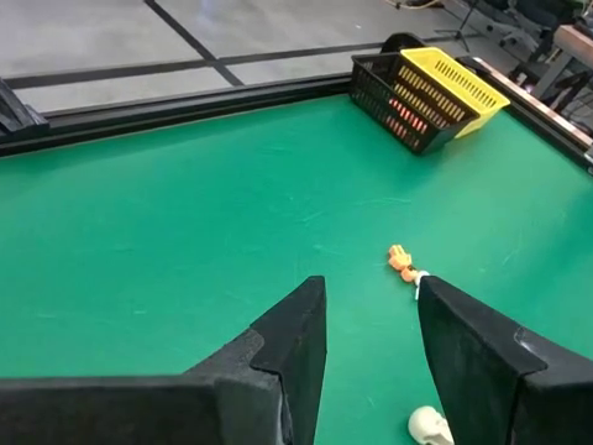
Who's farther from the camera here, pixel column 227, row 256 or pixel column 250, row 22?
pixel column 250, row 22
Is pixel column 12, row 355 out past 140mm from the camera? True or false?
true
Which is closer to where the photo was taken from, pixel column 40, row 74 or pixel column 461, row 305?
pixel column 461, row 305
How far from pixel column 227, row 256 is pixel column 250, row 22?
roughly 2379mm
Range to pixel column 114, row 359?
roughly 235mm
